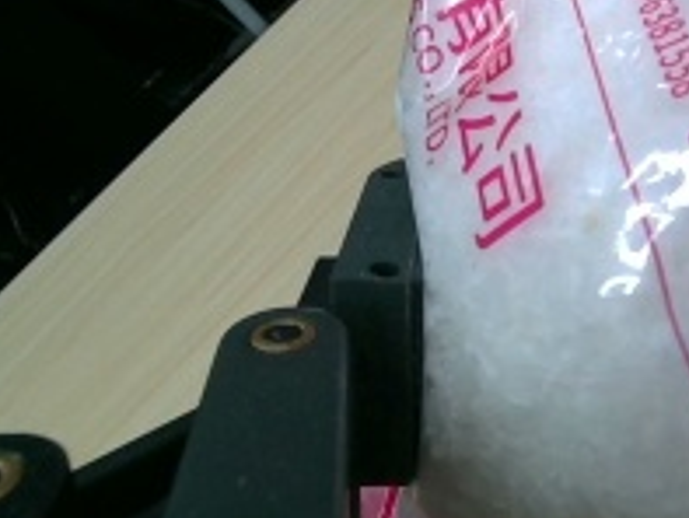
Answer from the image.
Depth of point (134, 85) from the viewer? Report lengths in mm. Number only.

1612

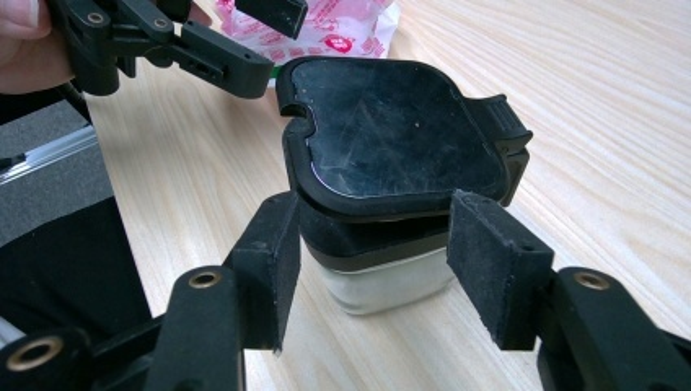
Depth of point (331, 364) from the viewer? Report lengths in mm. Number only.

176

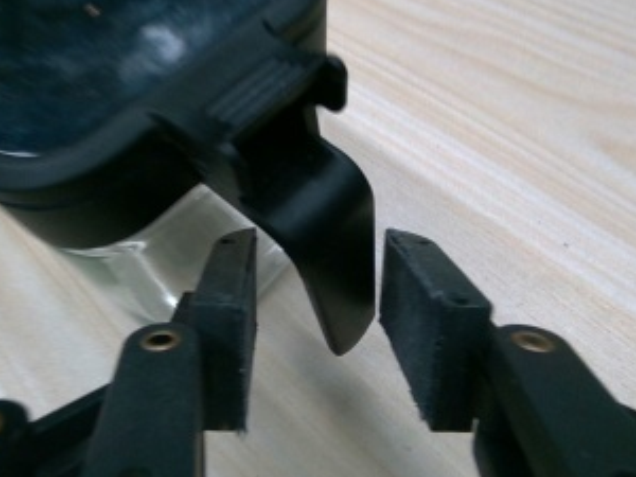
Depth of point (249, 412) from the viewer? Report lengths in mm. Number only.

129

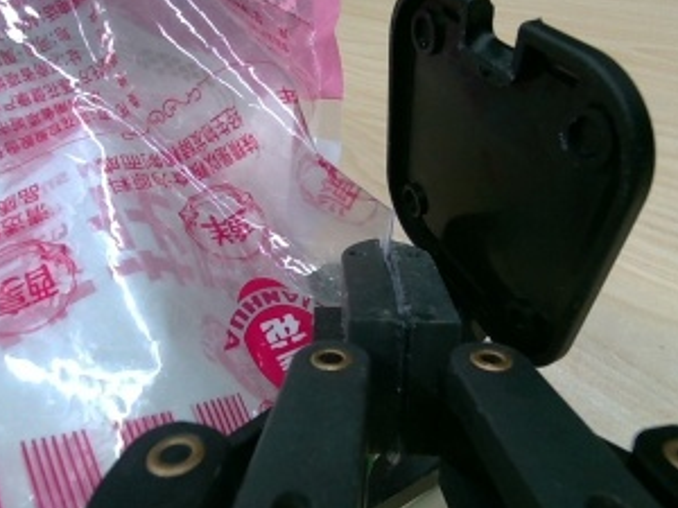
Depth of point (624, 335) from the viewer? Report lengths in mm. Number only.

206

